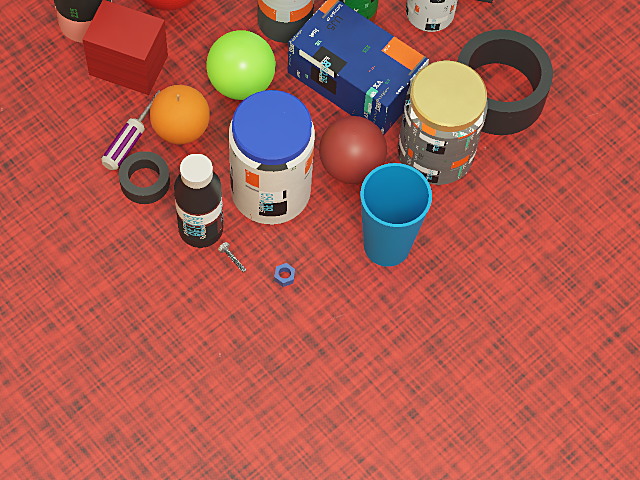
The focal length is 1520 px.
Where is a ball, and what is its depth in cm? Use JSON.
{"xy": [352, 149], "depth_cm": 150.2}
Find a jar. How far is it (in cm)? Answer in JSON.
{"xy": [271, 156], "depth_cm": 141.1}
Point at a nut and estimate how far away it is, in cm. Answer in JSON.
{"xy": [284, 269], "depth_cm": 151.0}
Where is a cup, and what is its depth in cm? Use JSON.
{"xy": [393, 204], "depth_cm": 150.1}
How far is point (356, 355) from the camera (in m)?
1.479
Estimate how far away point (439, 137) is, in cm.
146.7
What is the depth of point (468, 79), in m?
1.473
